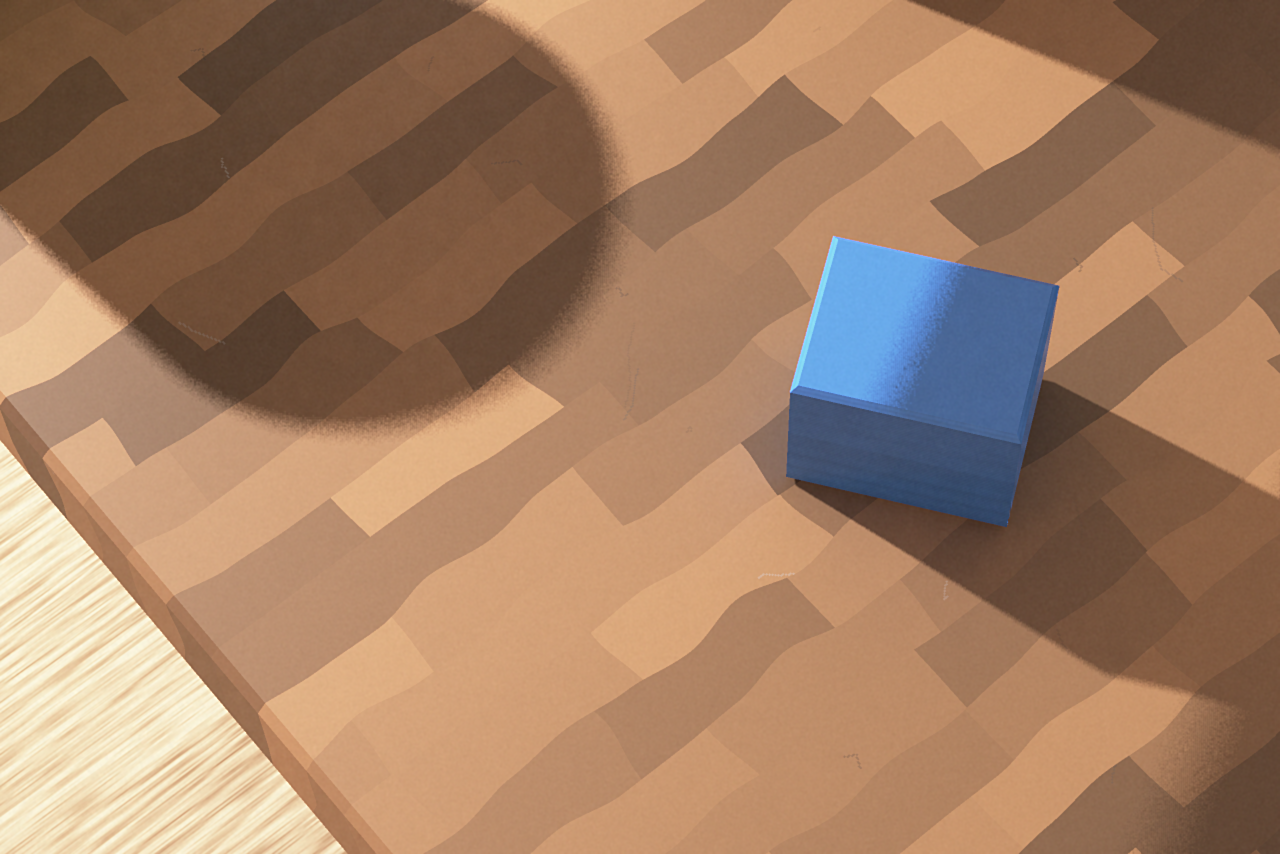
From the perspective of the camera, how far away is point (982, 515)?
2.188ft

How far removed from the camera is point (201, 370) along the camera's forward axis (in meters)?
0.689

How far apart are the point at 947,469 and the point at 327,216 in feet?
0.459

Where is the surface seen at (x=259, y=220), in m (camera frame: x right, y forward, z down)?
(-0.077, 0.704, -0.042)

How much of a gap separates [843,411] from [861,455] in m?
0.016

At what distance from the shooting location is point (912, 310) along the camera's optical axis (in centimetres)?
65.0

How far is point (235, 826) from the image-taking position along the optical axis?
1.306m

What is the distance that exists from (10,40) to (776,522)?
0.193m

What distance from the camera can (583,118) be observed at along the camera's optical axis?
2.343 ft

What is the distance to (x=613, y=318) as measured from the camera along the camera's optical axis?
69.2 cm

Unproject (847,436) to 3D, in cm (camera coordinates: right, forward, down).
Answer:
(3.9, 65.3, 0.2)

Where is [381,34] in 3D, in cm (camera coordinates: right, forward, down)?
(-5.4, 72.4, -8.1)

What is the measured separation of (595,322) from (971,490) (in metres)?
0.085

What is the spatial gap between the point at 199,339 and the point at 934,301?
148mm

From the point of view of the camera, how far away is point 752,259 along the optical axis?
69.8 centimetres

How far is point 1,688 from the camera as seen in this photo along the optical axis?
1.333m

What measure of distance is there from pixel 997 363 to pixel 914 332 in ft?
0.054

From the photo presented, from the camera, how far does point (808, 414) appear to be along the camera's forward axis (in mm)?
649
